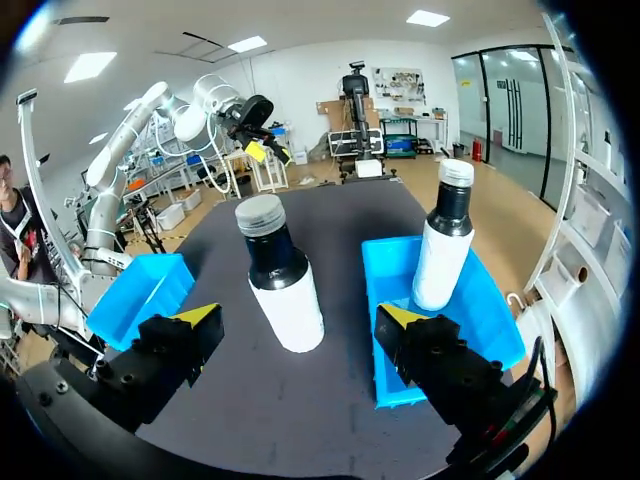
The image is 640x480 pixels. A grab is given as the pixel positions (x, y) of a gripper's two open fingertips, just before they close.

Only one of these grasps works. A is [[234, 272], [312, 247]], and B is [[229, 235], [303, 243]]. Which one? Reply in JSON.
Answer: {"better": "B", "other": "misses"}

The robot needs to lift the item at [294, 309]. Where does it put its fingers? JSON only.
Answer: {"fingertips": [[233, 250], [301, 228]]}

